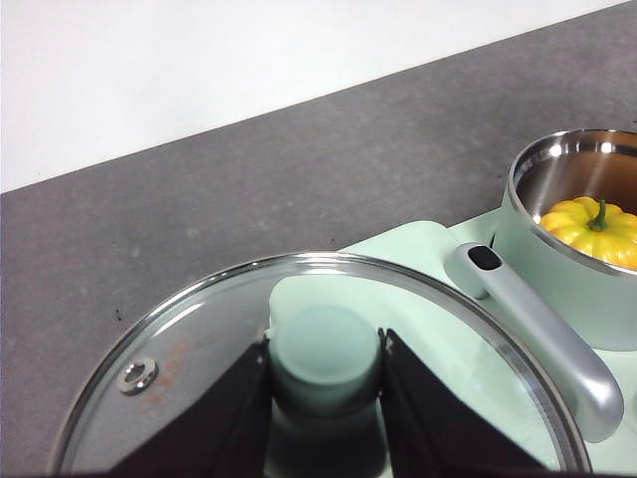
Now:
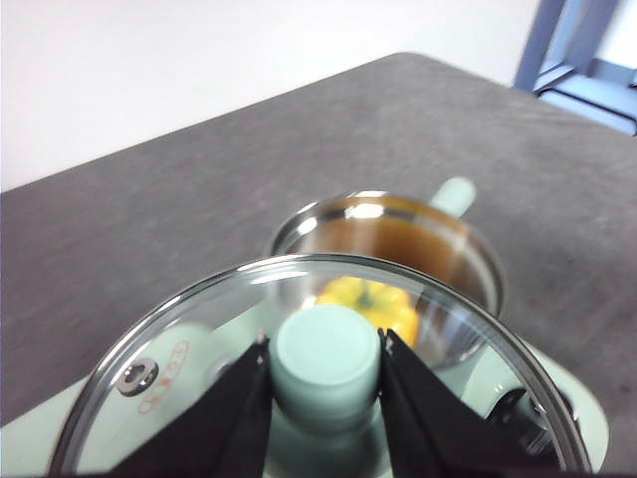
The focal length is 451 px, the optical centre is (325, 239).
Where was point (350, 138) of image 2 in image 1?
[573, 87]
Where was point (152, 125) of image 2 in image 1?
[381, 65]
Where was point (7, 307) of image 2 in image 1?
[273, 198]
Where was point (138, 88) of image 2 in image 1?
[378, 29]
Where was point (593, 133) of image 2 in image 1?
out of view
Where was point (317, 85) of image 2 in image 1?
[540, 31]
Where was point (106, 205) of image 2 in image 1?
[342, 131]
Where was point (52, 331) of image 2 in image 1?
[305, 220]
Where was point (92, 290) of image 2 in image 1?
[333, 195]
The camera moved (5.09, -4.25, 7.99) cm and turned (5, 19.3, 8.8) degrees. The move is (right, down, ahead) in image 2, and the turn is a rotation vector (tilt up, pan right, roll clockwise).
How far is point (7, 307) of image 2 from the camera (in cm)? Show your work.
Match in image 1: (273, 198)
Lens distortion: small
With the camera's turn undone = (273, 198) rotated by (-5, -19.3, -8.8) degrees = (104, 257)
Disparity in x = 104 - 7 = 97 px
Pixels from centre = 104 - 325 = -221 px
Depth = (focal length * move right - pixels from centre * move ahead) / disparity = (451 * 5.09 - (-221) * 7.99) / 97 = (2295.59 - (-1765.79)) / 97 = 4061.38 / 97 = 41.9 cm
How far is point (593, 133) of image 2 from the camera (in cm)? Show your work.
Match in image 1: out of view, so can't triangulate
Depth ≈ 75.0 cm
